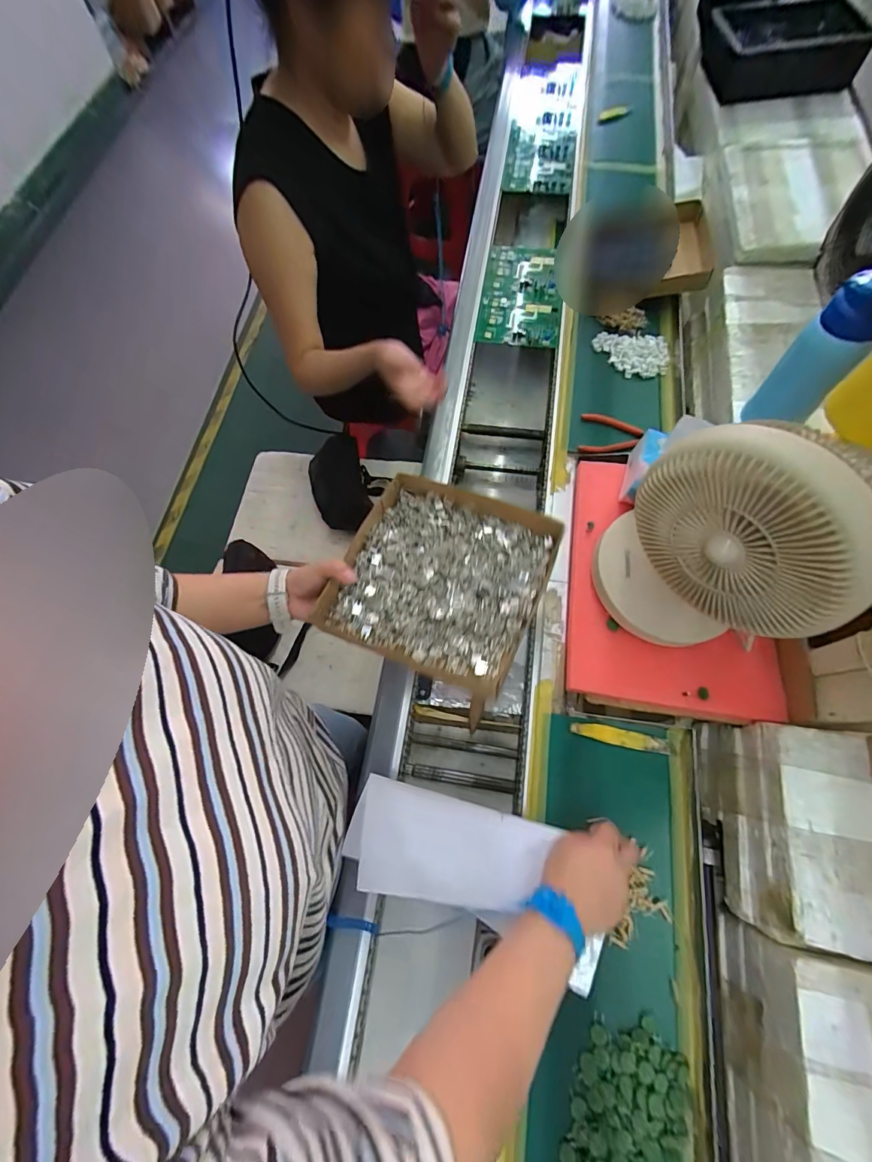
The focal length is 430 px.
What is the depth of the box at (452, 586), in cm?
49.1
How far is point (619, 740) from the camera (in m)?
0.560
